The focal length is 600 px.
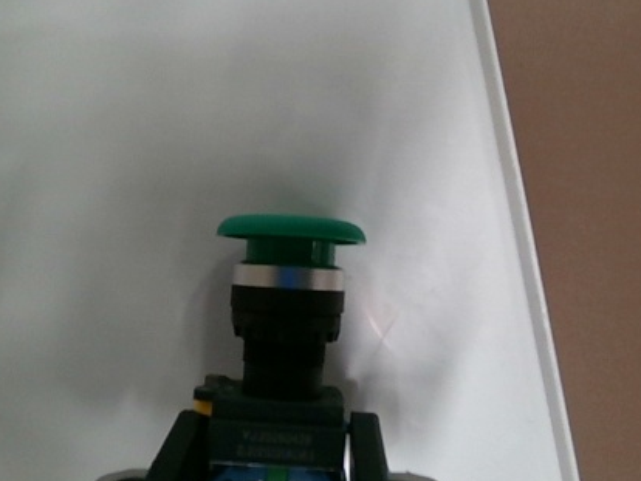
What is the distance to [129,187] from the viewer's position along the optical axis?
17.6cm

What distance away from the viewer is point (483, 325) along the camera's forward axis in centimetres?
18.2

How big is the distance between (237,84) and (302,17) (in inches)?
1.14

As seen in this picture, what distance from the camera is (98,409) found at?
0.172 m

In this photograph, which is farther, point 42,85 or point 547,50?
point 547,50

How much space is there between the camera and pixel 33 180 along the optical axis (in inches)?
6.88

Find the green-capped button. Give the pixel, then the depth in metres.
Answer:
[291, 232], 0.152 metres

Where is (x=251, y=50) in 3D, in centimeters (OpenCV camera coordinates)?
(-2.1, -5.8, 18.1)

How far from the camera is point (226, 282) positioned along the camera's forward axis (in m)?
0.177

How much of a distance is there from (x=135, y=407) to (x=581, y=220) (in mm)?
150

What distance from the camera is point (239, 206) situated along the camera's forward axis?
0.178m

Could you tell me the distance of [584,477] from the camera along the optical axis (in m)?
0.189

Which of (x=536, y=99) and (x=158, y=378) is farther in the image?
(x=536, y=99)

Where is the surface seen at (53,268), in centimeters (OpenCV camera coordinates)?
(-7.8, 0.8, 17.3)

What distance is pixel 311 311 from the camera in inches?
5.97

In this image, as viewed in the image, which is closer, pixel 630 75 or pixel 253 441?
pixel 253 441

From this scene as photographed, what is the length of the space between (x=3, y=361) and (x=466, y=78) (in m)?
0.162

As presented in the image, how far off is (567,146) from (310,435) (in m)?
0.125
